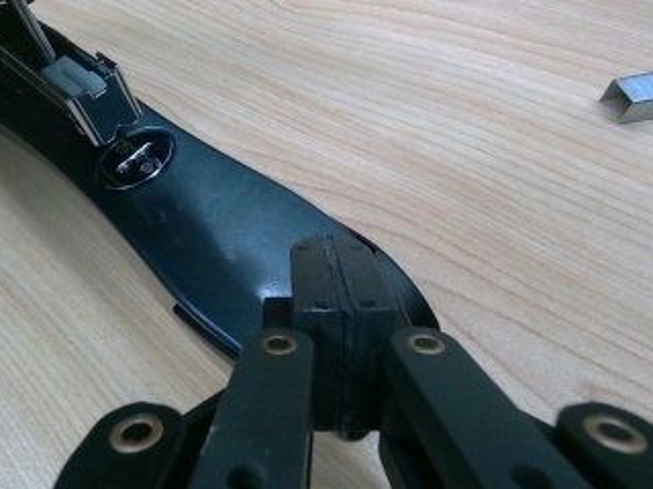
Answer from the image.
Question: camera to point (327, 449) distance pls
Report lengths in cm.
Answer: 10.8 cm

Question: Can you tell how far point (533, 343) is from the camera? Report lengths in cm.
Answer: 12.3 cm

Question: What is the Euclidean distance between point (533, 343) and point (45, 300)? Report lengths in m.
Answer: 0.145 m

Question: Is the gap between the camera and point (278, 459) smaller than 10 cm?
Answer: Yes

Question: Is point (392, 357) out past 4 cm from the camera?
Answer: Yes

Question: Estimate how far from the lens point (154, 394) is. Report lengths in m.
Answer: 0.118 m

